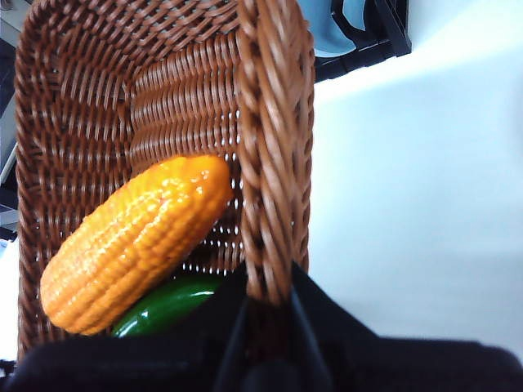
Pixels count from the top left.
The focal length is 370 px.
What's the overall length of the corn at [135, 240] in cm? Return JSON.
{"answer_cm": 11.2}

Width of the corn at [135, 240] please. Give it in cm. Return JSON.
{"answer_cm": 4.3}

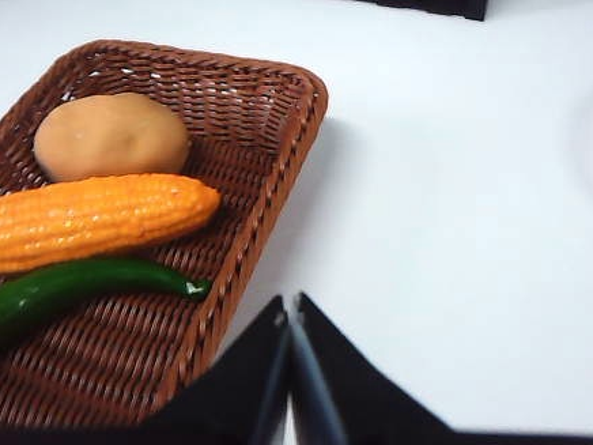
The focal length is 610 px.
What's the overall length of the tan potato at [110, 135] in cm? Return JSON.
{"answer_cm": 9.0}

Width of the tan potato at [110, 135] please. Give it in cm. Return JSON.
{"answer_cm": 4.8}

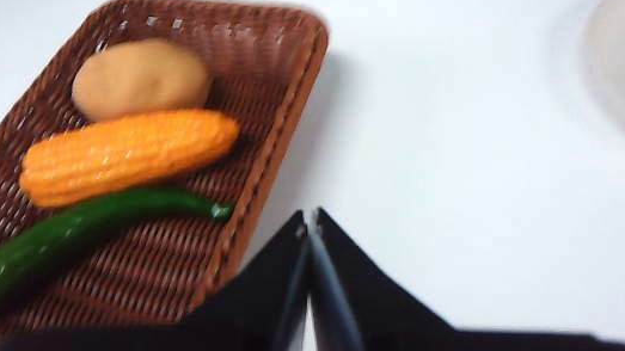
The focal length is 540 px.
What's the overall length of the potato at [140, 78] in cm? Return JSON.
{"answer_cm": 9.0}

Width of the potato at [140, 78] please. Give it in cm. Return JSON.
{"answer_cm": 5.0}

